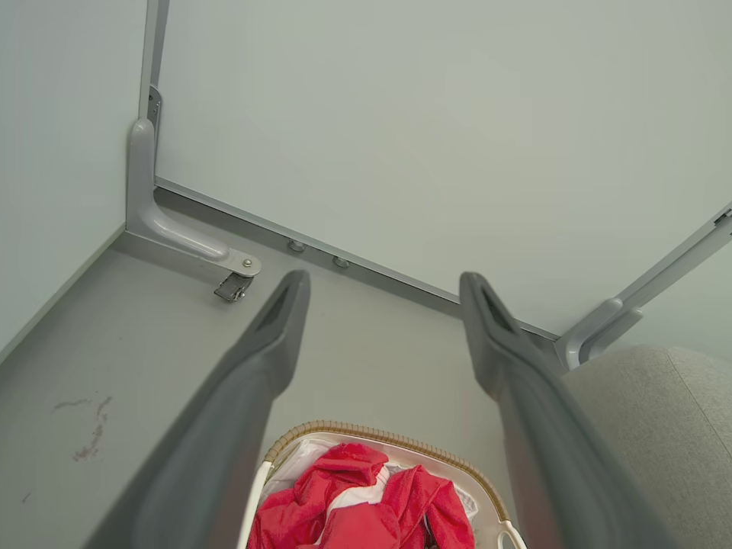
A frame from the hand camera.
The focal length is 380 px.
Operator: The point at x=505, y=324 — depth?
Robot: 3.5 in
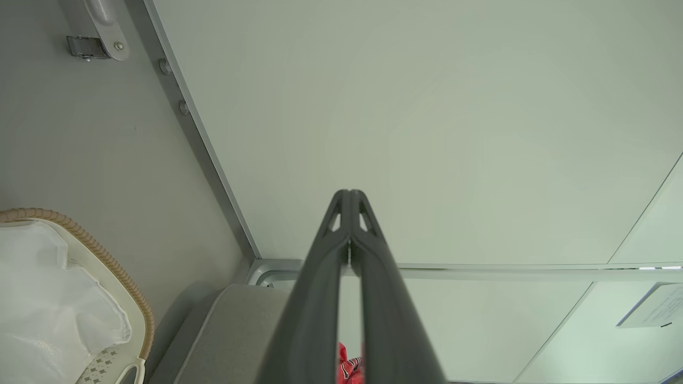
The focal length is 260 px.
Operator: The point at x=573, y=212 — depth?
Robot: 24.5 in
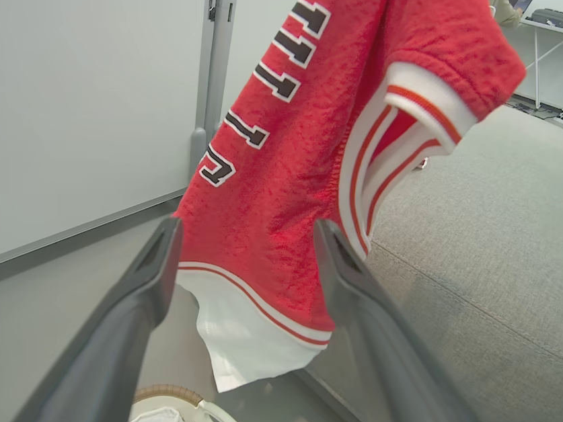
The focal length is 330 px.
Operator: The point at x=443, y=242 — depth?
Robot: 15.0 in
